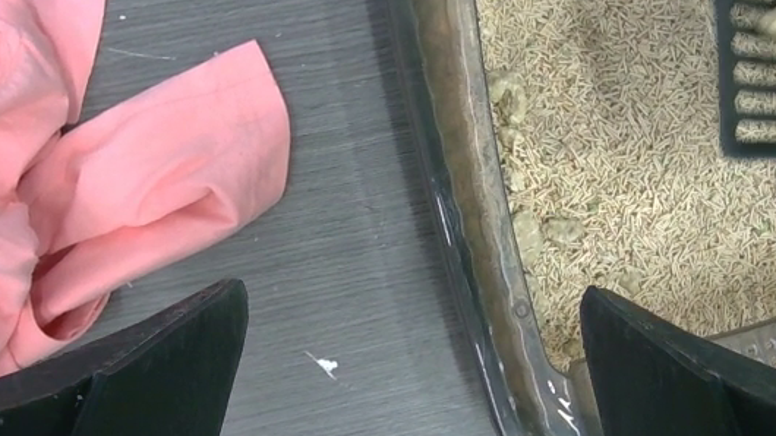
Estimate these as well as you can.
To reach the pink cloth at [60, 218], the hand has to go left.
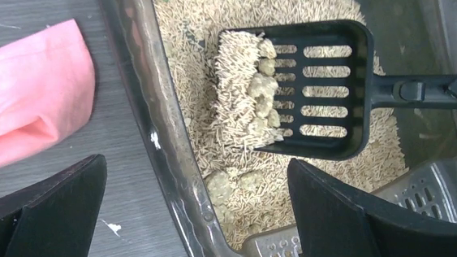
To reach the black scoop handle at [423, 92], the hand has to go right.
